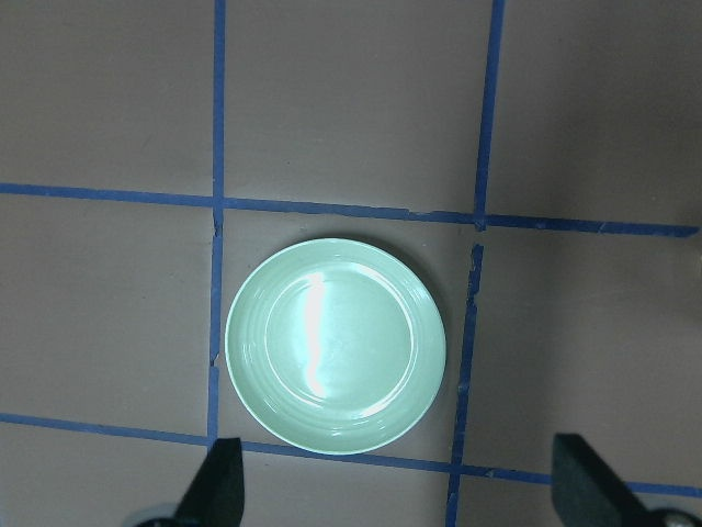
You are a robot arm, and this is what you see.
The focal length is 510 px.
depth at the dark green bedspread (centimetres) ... not found
dist point (478,314) to the green plate located at (335,345) (centimetres) ... 13.8
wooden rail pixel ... wooden rail not visible
